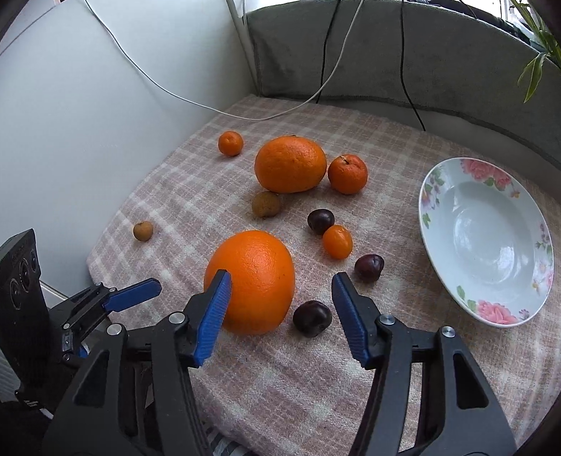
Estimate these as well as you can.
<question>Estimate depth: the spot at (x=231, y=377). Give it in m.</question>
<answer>Approx. 0.143 metres.</answer>
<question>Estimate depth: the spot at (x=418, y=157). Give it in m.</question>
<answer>Approx. 0.228 metres.</answer>
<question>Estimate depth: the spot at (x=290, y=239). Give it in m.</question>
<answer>Approx. 0.205 metres.</answer>
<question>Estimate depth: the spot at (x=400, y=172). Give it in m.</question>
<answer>Approx. 0.222 metres.</answer>
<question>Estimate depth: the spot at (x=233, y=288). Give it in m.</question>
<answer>Approx. 0.126 metres.</answer>
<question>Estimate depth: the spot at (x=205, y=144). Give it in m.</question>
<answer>Approx. 0.345 metres.</answer>
